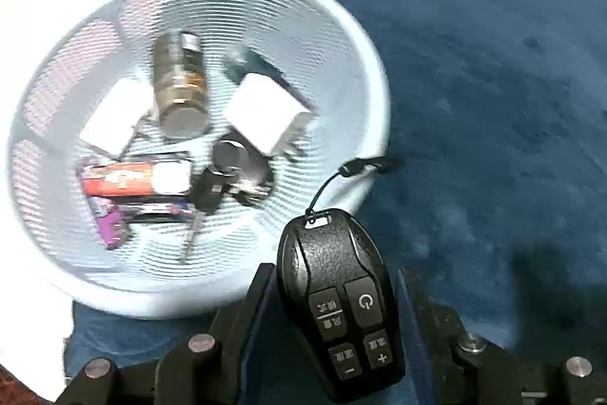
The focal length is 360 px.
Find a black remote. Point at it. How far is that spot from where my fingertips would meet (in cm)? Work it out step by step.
Where the fingertips would meet: pixel (342, 278), depth ≈ 13.1 cm
Black remote: pixel (335, 286), depth ≈ 10.9 cm
Ahead = object depth - fingertip depth = 10.9 - 13.1 = -2.2 cm
Right of the fingertips ≈ -0.2 cm
Down from the fingertips ≈ -0.3 cm
Distance = √(ahead² + right² + down²) = √((-2.2)² + (-0.2)² + (-0.3)²) = 2.2 cm
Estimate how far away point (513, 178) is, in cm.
27.5
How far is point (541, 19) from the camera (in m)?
0.388
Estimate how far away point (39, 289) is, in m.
0.189
